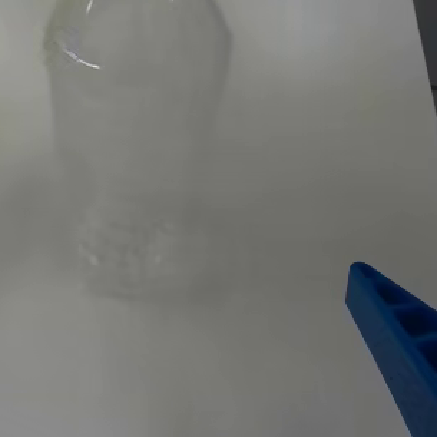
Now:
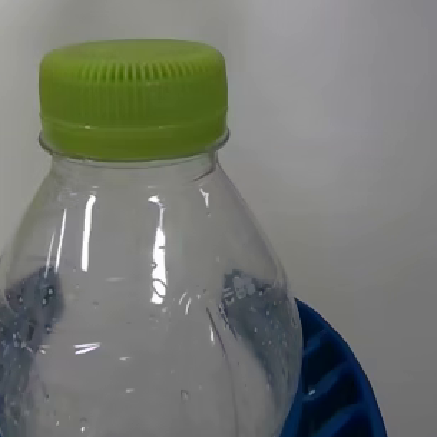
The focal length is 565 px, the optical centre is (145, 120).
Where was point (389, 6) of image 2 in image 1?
out of view
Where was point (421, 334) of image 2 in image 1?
[346, 110]
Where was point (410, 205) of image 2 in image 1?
[344, 25]
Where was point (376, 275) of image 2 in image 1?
[313, 74]
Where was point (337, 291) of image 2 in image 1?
[282, 85]
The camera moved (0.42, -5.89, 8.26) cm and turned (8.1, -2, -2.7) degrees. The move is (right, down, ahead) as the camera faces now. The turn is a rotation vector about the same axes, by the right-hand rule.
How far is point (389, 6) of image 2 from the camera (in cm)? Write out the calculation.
In image 1: out of view, so can't triangulate
Depth by eye: about 55.9 cm
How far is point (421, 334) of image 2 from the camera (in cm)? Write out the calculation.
In image 1: (346, 110)
Lens distortion: small
Without the rotation = (346, 110) rotated by (-8.1, 2, 2.7) degrees = (369, 201)
Parallax in y = 201 - 334 = -133 px
Pixels from centre = 201 - 120 = 81 px
Depth = (focal length * move down - pixels from centre * move ahead) / parallax = (565 * (-5.89) - 81 * 8.26) / (-133) = (-3327.85 - 669.06) / (-133) = -3996.91 / (-133) = 30.1 cm
